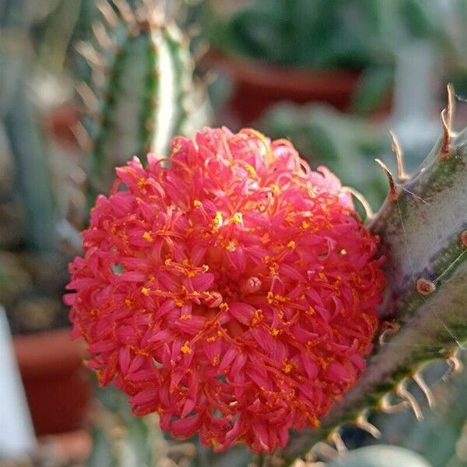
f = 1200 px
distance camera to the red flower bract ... 114 mm.
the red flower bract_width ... 29 mm.
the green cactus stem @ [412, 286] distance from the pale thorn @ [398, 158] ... 14 mm.
